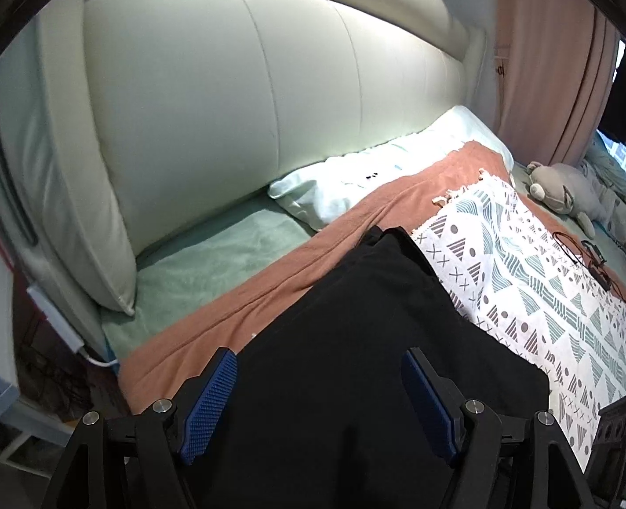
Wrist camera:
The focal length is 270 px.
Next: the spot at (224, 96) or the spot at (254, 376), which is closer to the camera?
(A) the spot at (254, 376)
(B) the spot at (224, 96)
A

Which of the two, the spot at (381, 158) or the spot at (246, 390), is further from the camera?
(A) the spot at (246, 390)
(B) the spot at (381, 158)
B

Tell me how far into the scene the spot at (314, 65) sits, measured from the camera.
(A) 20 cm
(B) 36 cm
B

